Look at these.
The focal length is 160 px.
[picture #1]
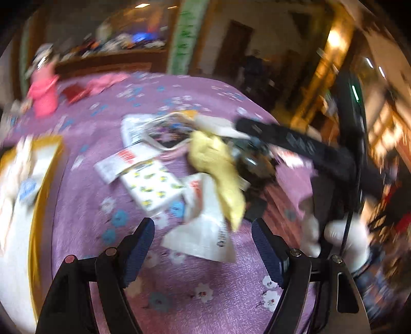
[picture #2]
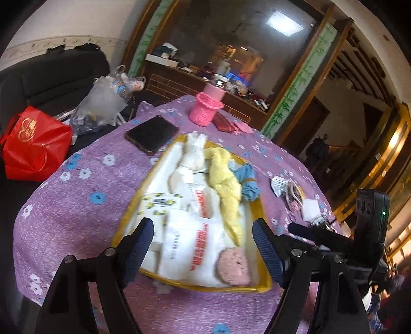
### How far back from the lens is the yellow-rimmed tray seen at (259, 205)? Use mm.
264 millimeters.

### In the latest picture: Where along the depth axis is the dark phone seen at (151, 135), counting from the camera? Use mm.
325 millimeters.

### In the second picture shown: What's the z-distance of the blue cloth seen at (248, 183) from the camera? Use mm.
273 millimeters.

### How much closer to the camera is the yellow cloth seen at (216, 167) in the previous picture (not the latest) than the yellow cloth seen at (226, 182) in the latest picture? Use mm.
90 millimeters.

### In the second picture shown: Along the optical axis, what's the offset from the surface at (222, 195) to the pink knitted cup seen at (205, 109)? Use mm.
211 millimeters.

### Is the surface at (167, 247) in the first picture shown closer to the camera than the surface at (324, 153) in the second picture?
Yes.

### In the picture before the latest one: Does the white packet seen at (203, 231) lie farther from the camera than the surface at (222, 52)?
No.

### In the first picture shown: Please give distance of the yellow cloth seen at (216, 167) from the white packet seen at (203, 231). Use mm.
76 millimeters.

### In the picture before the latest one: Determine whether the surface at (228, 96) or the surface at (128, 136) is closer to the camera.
The surface at (128, 136).

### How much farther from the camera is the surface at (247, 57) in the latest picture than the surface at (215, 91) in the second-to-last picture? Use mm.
524 millimeters.

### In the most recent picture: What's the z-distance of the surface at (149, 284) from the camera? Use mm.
131 millimeters.

